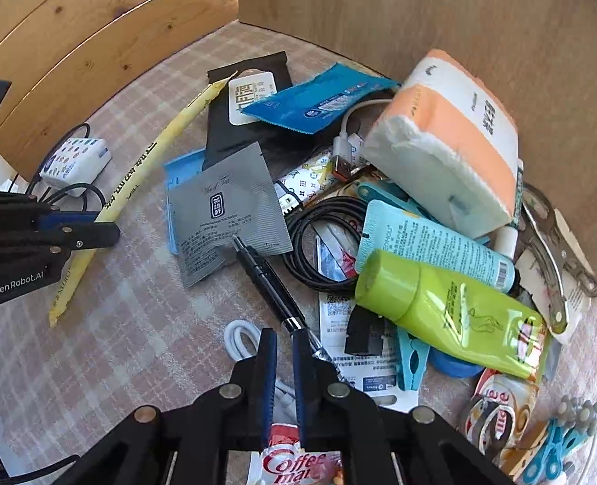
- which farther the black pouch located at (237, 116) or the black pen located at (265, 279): black pouch
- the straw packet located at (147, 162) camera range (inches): 6.7
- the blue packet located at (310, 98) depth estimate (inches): 7.2
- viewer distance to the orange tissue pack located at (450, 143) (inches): 4.3
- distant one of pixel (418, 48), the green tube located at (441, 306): pixel (418, 48)
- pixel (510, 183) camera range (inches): 4.4
